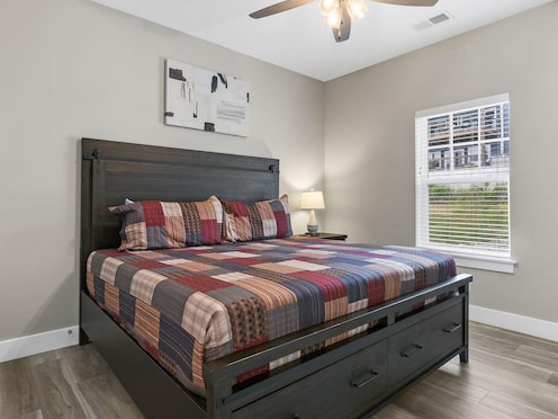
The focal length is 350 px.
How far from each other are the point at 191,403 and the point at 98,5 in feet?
10.1

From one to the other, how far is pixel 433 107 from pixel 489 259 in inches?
62.6

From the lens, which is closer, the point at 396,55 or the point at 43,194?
the point at 43,194

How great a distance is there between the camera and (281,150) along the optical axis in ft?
13.8

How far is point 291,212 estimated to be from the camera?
4326 mm

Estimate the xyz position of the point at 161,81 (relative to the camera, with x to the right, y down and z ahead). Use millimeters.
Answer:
(-1075, -1175, 3206)

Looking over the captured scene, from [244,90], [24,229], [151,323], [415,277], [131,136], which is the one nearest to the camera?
[151,323]

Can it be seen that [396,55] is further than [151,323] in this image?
Yes

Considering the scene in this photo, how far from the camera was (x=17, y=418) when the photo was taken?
1794mm

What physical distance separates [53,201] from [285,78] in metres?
2.81

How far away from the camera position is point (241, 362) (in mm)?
1156

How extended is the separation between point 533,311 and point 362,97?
2.82m

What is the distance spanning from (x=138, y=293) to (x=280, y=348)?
806 millimetres

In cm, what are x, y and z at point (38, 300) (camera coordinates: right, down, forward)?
(-177, 67, 262)

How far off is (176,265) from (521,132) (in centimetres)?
298

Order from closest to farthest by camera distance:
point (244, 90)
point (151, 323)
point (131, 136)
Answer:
1. point (151, 323)
2. point (131, 136)
3. point (244, 90)

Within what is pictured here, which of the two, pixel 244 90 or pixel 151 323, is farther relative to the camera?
pixel 244 90

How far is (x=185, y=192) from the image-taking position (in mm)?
3268

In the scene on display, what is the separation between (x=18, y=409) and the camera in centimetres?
188

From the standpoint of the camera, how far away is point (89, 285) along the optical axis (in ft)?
8.60

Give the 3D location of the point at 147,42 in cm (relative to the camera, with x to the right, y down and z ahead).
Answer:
(-117, -149, 312)

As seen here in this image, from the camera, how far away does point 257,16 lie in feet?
7.60

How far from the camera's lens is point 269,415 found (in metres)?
1.24
